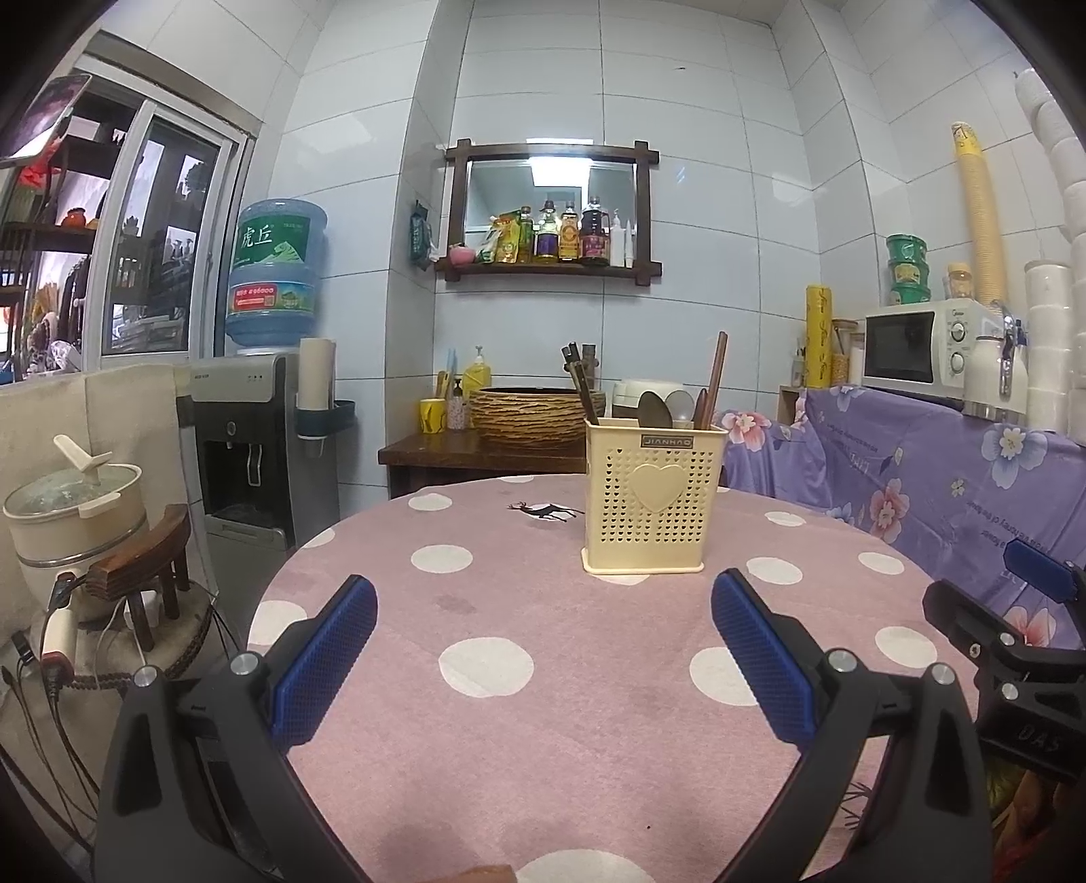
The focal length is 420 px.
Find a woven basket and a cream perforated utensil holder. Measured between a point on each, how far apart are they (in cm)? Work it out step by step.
Woven basket: pixel (510, 415), depth ≈ 102.3 cm
Cream perforated utensil holder: pixel (653, 482), depth ≈ 39.6 cm
Difference in the image plane ≈ 22.8 cm
Depth difference = 102.3 − 39.6 = 62.7 cm
Total distance = √(difference in the image plane² + depth difference²) = √(22.8² + 62.7²) = 66.7 cm
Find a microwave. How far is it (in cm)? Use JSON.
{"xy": [895, 363], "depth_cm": 82.1}
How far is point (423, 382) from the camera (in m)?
1.340
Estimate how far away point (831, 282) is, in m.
1.213
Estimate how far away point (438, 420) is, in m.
1.286
